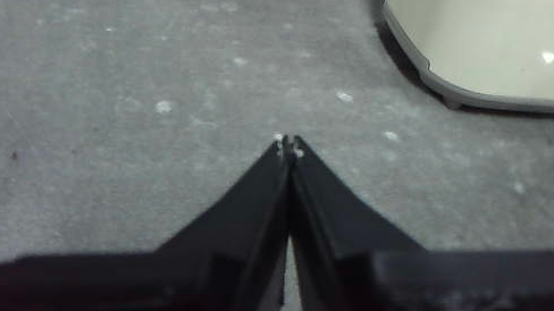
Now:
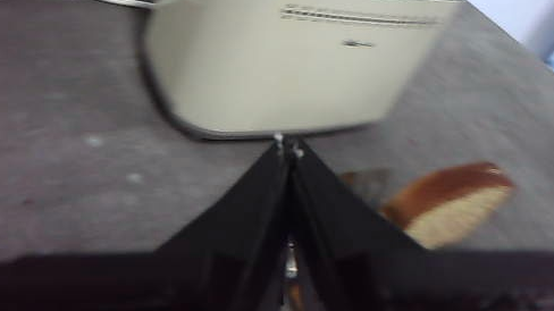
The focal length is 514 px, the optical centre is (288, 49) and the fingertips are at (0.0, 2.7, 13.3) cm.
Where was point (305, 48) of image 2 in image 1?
out of view
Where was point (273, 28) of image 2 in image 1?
out of view
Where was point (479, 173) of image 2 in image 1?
out of view
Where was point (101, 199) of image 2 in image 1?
[359, 150]
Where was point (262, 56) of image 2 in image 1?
out of view
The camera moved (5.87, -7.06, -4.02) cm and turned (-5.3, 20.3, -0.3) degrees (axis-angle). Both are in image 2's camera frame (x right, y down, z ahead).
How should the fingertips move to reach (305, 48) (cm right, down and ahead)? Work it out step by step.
Same point in image 1: out of view, so can't triangulate
Depth: about 39.2 cm
Right of the camera = (x - centre x) * depth / focal length = (305 - 288) * 39.2 / 514 = 1.3 cm
Down from the camera = (y - centre y) * depth / focal length = (48 - 49) * 39.2 / 514 = -0.1 cm
Offset = (right, down, depth) - fingertips = (1.3, -0.1, 39.2) - (0.0, 2.7, 13.3) = (1.3, -2.8, 25.9) cm
Would the fingertips close on that exact spot? no
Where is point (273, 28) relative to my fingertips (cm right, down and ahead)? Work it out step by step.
Same point in image 1: out of view, so can't triangulate
Depth: about 36.7 cm
Right of the camera = (x - centre x) * depth / focal length = (273 - 288) * 36.7 / 514 = -1.1 cm
Down from the camera = (y - centre y) * depth / focal length = (28 - 49) * 36.7 / 514 = -1.5 cm
Offset = (right, down, depth) - fingertips = (-1.1, -1.5, 36.7) - (0.0, 2.7, 13.3) = (-1.1, -4.2, 23.4) cm
Would the fingertips close on that exact spot? no
